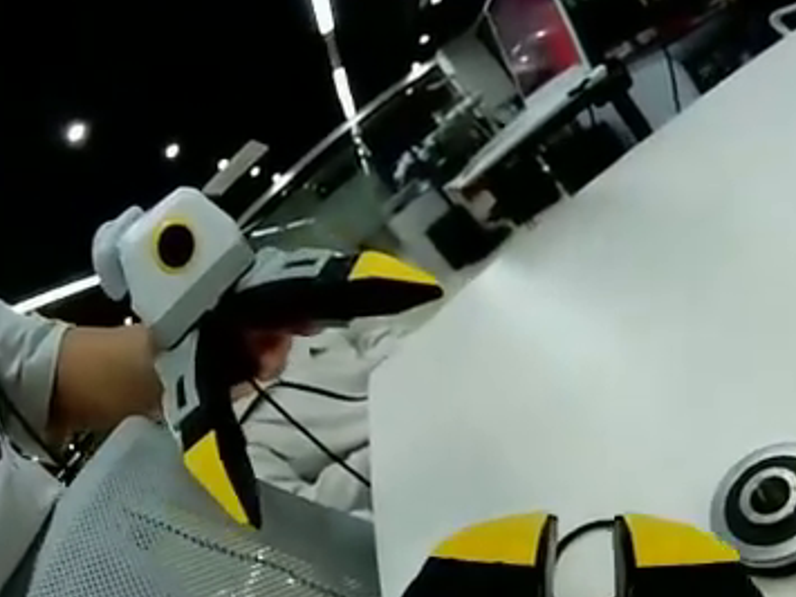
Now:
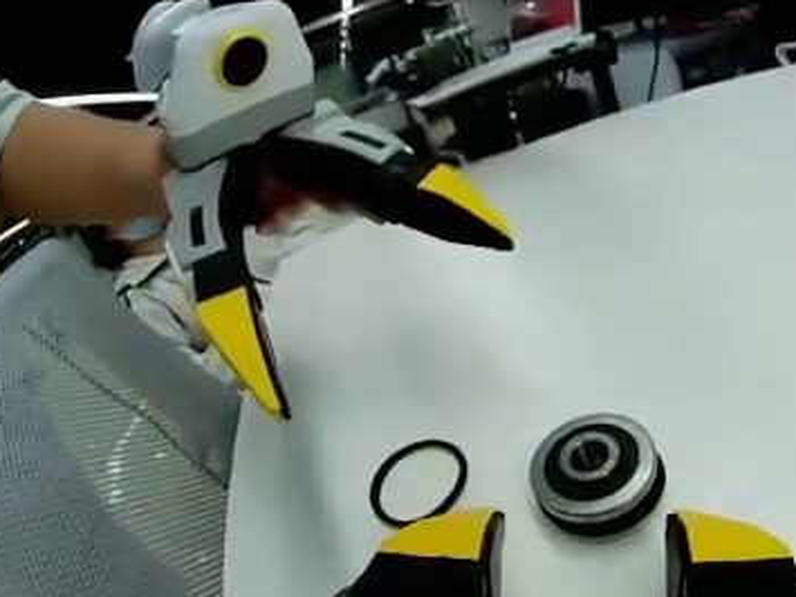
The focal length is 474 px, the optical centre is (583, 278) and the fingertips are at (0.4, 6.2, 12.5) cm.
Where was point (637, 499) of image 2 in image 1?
out of view
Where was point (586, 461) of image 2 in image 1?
[767, 501]
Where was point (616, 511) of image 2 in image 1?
out of view
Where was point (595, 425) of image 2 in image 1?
[767, 460]
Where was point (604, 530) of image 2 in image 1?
[794, 569]
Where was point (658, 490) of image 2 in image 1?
out of view
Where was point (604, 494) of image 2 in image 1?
[793, 533]
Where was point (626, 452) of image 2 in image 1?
out of view
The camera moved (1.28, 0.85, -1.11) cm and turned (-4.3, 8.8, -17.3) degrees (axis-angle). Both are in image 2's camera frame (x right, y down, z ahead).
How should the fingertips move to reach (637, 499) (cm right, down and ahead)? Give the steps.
Match in image 1: out of view, so can't triangulate
Depth ≈ 13.2 cm
Right of the camera ≈ 1.7 cm
Down from the camera ≈ 6.7 cm
Offset = (right, down, depth) − fingertips = (1.7, 6.7, 13.2) − (0.4, 6.2, 12.5) = (1.3, 0.5, 0.7) cm
Would closing now pinch that exact spot? maybe
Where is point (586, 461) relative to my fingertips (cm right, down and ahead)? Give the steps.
Match in image 1: (767, 501)
Lens distortion: too large to triangulate
Depth ≈ 14.3 cm
Right of the camera ≈ 0.1 cm
Down from the camera ≈ 5.8 cm
Offset = (right, down, depth) − fingertips = (0.1, 5.8, 14.3) − (0.4, 6.2, 12.5) = (-0.3, -0.4, 1.8) cm
Would closing now pinch that exact spot? no
